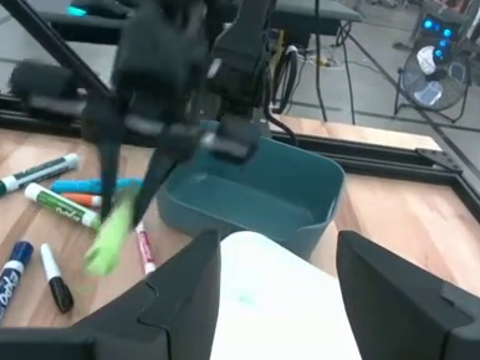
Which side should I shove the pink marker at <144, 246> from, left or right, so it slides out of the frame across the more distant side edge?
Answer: left
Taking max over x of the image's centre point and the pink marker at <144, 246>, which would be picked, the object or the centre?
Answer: the centre
